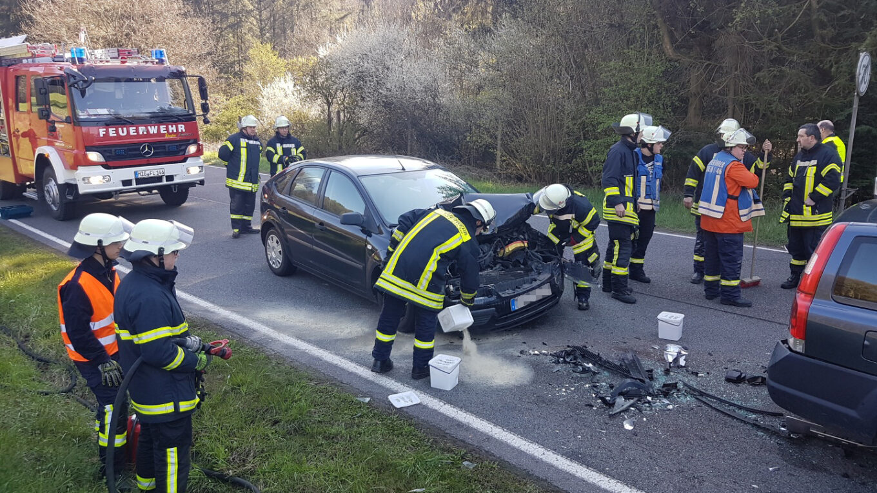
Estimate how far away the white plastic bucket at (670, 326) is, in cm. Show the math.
Edges: (670, 311), (670, 340)
True span ≈ 26.3 cm
Apparent span = 340 - 311 = 29 px
Focal length ≈ 630 px
Depth = focal length * true span / apparent span = 630 * 26.3 / 29 = 571.3 cm
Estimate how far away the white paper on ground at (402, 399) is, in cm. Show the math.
Edges: (390, 402), (418, 396)
True span ≈ 21.5 cm
Apparent span = sqrt((418 - 390)^2 + (402 - 396)^2) = 29 px
Depth = focal length * true span / apparent span = 630 * 21.5 / 29 = 467.1 cm
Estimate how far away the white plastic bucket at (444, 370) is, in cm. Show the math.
Edges: (444, 354), (444, 390)
True span ≈ 28.2 cm
Apparent span = 390 - 354 = 36 px
Depth = focal length * true span / apparent span = 630 * 28.2 / 36 = 493.5 cm
